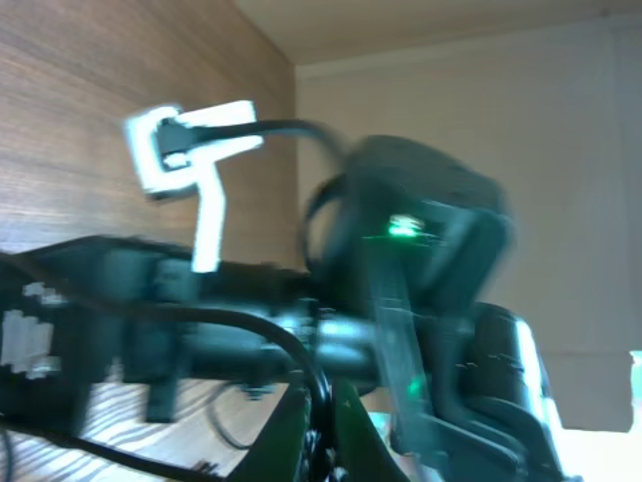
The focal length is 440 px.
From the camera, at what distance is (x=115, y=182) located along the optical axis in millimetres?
485

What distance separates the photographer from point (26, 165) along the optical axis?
0.388 metres

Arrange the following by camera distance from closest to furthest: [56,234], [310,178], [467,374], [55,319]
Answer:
[55,319] → [467,374] → [56,234] → [310,178]

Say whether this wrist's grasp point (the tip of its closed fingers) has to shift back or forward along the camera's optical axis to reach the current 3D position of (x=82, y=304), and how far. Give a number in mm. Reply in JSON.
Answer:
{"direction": "forward", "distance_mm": 49}

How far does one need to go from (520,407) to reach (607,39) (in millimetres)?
875

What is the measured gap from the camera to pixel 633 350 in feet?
2.575

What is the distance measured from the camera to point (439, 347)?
0.189 metres

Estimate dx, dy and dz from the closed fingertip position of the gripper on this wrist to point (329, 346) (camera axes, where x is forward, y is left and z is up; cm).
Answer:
(10.1, -0.4, -1.4)

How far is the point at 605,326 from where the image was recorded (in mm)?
799

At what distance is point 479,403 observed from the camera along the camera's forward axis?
0.186 m

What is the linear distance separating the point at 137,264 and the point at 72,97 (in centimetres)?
36.6

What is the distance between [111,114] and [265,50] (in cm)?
44.8

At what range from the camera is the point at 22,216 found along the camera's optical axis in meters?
0.383

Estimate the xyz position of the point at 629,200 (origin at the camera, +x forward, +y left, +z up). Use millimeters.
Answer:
(784, -568, 75)

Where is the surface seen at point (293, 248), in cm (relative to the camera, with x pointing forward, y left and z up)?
(95.5, 6.0, -1.6)

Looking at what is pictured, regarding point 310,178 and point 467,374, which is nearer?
point 467,374

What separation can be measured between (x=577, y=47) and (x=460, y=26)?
222mm

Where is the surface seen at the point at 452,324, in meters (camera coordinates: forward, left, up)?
(0.189, -0.058, -0.037)

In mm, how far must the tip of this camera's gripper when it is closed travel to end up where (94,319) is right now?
90

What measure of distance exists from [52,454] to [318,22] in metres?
0.780

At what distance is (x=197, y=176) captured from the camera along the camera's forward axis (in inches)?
7.65

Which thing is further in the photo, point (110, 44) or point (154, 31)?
point (154, 31)

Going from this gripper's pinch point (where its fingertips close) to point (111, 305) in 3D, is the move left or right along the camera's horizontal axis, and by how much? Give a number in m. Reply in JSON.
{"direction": "left", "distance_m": 0.071}

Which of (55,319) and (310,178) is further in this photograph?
(310,178)

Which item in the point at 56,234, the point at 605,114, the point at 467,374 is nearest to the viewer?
the point at 467,374

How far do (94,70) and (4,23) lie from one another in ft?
0.308

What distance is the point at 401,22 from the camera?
82.0 cm
